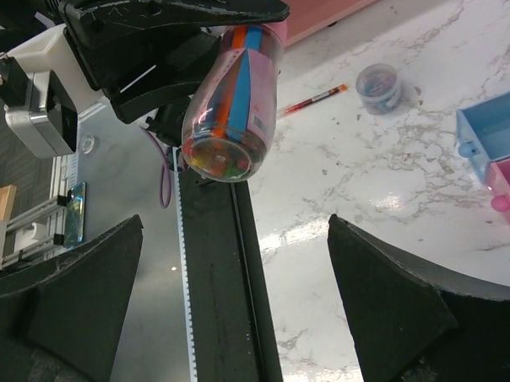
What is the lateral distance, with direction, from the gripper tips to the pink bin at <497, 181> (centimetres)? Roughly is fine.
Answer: Right by 29 centimetres.
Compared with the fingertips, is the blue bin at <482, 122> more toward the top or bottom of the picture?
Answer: Top.
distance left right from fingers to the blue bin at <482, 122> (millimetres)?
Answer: Right by 315 millimetres.
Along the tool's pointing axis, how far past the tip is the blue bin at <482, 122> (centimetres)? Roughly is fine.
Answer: ~24 centimetres.
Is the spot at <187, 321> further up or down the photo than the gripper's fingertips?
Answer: Down.
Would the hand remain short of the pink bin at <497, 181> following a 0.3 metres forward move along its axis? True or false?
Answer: False.
